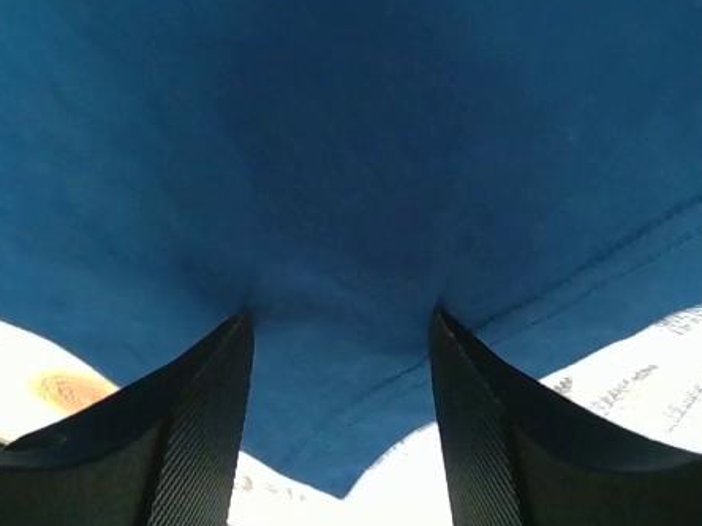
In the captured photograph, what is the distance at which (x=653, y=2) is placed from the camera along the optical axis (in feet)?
0.283

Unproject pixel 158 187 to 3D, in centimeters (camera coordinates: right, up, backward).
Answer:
(-3.8, 1.5, -12.3)

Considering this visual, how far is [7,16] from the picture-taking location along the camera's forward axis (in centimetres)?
9.6

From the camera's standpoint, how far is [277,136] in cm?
11.0

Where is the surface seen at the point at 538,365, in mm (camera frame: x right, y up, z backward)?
(47, -26, -158)

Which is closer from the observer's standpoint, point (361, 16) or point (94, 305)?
point (361, 16)

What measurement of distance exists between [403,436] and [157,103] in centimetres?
13.3

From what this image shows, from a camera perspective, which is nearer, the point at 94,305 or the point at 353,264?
the point at 353,264

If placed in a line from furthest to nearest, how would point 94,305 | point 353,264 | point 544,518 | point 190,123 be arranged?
point 94,305 > point 353,264 > point 190,123 > point 544,518

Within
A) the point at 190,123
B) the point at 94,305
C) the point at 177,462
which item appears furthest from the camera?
the point at 94,305

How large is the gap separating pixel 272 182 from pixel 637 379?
10.8cm

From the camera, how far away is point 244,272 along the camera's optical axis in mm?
141

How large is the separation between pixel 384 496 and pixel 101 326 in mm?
131

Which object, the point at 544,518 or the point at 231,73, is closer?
the point at 544,518

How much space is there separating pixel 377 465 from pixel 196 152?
0.142 m

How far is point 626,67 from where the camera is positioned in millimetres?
94

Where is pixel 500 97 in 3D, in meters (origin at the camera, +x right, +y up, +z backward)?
(0.024, 0.027, -0.100)

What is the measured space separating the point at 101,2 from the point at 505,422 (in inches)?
3.36

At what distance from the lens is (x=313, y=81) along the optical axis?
101 millimetres

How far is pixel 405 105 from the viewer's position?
10.3 centimetres

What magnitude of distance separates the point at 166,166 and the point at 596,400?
128 mm

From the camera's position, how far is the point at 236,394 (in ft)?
0.414

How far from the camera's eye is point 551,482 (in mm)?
62
